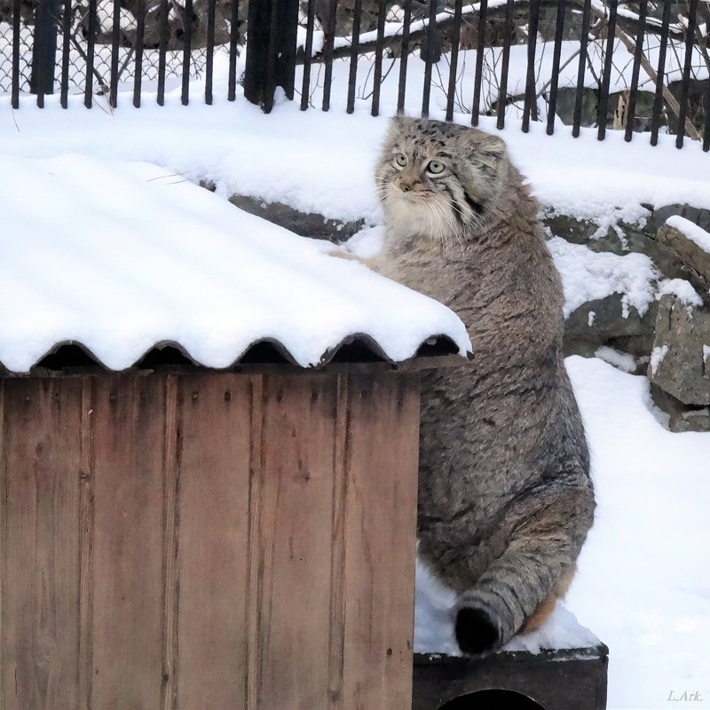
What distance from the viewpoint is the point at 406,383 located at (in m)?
3.15

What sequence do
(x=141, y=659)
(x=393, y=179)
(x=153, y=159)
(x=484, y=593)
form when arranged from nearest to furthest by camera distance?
(x=141, y=659), (x=484, y=593), (x=393, y=179), (x=153, y=159)

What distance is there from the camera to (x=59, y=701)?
2.85 metres

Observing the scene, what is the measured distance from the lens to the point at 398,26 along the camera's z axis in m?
8.44

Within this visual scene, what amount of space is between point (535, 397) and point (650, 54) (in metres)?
9.74

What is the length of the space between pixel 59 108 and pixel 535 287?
4.24 meters

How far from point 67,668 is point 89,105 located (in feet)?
16.3

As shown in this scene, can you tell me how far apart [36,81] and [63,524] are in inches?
217

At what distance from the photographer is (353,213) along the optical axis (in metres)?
6.55

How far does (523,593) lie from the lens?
3.60 m

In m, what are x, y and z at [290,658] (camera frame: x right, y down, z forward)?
(-0.20, 0.95, 3.09)

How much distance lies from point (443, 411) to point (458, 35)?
3.94 m

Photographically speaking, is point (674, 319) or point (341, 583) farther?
point (674, 319)

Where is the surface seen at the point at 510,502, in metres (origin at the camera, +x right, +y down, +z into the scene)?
(0.61, 0.58, 3.91)

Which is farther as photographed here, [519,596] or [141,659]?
[519,596]

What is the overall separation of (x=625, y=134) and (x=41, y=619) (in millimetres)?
6021

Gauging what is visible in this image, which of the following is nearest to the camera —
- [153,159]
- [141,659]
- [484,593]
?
[141,659]

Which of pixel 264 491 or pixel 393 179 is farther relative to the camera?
pixel 393 179

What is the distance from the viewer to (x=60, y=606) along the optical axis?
2.83 m

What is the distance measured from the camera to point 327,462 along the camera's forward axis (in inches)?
121

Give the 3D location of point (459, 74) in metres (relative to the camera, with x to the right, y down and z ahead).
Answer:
(1.13, -3.05, 10.77)

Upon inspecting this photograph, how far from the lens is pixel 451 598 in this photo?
4.12 m

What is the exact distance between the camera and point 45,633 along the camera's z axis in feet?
9.23
